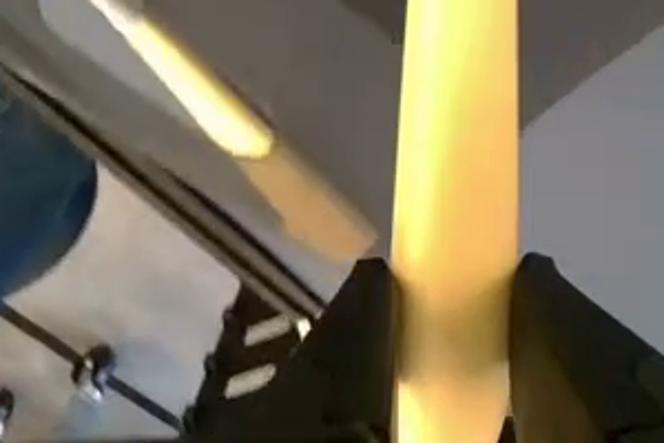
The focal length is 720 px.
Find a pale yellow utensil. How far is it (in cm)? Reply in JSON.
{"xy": [459, 45], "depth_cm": 9.9}
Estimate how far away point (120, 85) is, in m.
0.25
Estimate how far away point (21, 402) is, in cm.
139.0
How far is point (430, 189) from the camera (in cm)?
9.7
